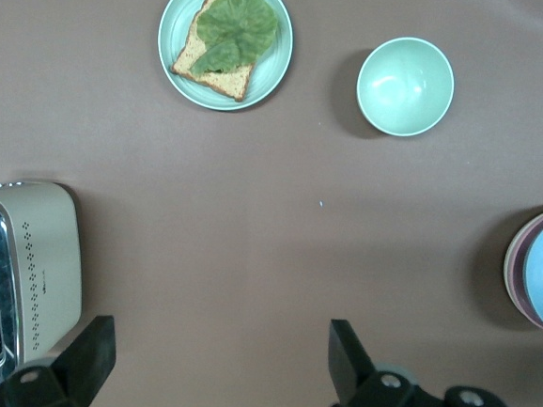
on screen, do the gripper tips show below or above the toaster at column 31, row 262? below
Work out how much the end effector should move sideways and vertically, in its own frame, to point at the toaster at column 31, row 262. left by 26.0 cm, then down by 4.1 cm
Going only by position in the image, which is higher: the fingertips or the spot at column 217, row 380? the fingertips
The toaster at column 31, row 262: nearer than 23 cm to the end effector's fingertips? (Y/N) N
